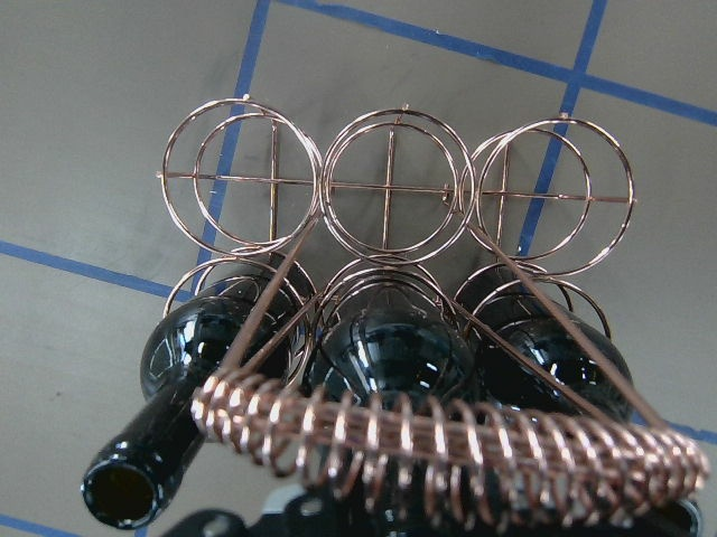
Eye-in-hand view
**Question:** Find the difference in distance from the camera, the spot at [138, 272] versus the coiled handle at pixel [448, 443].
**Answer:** about 32.4 cm

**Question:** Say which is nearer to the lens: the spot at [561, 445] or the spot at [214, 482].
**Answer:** the spot at [561, 445]

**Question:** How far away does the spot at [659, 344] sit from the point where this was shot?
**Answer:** about 41.3 cm

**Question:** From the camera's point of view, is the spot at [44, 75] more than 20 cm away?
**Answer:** yes

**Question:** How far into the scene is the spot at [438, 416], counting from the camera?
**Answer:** about 9.0 cm

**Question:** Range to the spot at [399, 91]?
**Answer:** about 38.5 cm

